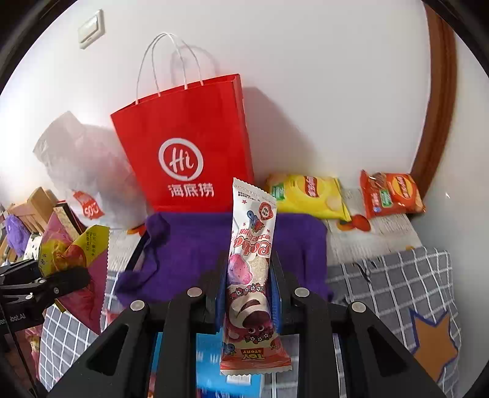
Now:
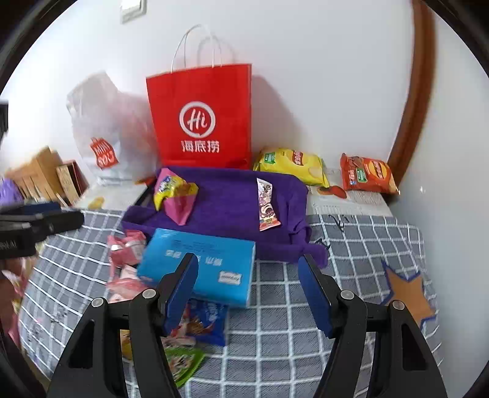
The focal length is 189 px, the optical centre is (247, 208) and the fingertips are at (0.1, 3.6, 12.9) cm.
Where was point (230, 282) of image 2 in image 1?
[239, 384]
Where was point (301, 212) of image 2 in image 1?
[321, 269]
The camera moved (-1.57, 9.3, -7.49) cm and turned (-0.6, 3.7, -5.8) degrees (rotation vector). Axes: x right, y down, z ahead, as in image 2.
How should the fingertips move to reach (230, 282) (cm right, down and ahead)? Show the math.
In image 1: (239, 384)
Lens distortion: too large to triangulate
Estimated depth ≈ 21.2 cm
Right of the camera ≈ -2.1 cm
Down from the camera ≈ 8.8 cm
From the fingertips = (right, down, depth) - fingertips = (-2.1, 8.8, 21.2) - (0.1, 3.6, 12.9) = (-2.2, 5.2, 8.3) cm
If I closed now, would that point be between the fingertips? no
